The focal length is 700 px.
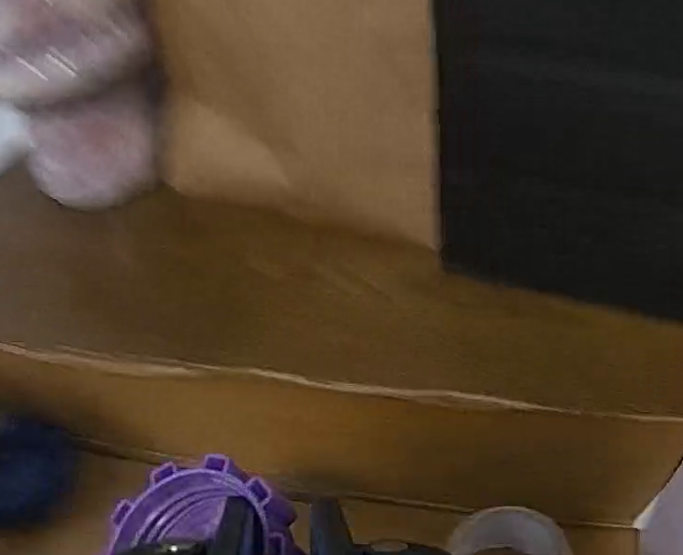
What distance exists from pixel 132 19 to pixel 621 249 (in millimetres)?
333

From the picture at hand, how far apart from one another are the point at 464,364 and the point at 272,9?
0.221 meters

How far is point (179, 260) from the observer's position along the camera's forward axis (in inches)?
16.61

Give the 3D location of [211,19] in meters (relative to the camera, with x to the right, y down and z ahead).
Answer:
(-0.077, -0.161, 0.404)

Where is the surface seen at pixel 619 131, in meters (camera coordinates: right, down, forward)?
(0.126, -0.068, 0.294)

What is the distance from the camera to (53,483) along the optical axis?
0.276m

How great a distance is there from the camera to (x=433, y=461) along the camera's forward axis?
248 millimetres

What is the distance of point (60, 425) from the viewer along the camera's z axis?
0.984ft

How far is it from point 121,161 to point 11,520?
0.926ft

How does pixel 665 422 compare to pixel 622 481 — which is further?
pixel 622 481

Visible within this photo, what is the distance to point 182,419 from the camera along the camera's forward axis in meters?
0.274

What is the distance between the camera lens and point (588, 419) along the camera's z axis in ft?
0.705

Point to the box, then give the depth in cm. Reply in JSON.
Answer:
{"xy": [373, 400], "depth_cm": 23.6}

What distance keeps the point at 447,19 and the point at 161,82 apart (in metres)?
0.256

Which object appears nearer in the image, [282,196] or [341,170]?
[341,170]

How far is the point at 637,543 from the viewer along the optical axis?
236mm

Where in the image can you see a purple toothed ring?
(186,512)

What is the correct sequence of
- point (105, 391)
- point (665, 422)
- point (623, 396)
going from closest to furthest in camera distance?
point (665, 422) < point (105, 391) < point (623, 396)

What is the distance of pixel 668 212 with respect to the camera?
304mm
